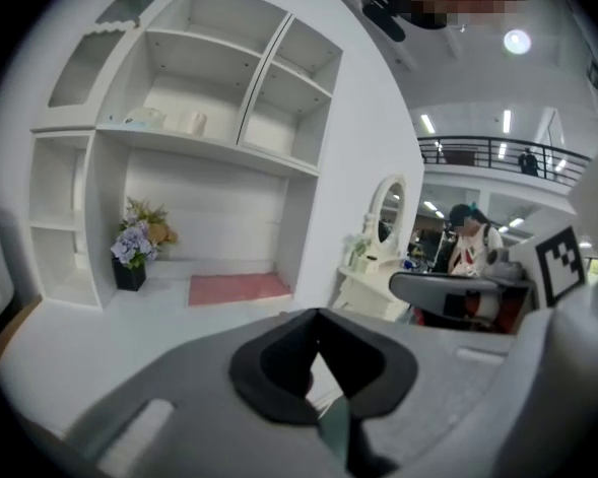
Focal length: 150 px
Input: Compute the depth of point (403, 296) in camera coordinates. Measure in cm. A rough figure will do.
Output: 13 centimeters
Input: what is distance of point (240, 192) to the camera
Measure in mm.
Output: 610 millimeters
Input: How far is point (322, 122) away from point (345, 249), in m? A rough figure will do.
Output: 0.84 meters
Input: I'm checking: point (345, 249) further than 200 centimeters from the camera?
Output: No
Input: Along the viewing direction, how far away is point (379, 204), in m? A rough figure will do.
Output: 1.07 meters
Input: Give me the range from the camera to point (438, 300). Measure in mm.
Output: 100 millimeters
